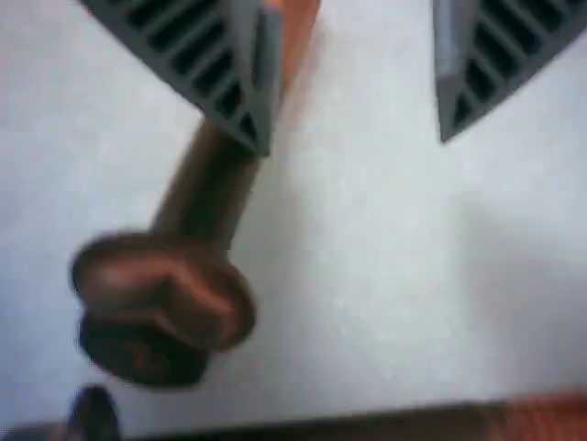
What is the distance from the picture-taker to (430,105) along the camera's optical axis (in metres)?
0.124

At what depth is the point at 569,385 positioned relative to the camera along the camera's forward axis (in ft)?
0.611

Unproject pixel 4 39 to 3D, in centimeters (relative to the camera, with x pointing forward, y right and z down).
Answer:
(12.5, -8.8, -5.5)

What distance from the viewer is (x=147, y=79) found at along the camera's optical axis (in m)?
0.128

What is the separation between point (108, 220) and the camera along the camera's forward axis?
16.1 cm

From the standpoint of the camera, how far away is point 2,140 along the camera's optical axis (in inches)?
5.73

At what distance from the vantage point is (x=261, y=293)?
17.6 centimetres

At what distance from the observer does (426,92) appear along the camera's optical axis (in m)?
0.122

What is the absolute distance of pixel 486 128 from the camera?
0.126m

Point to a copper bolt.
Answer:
(166, 303)
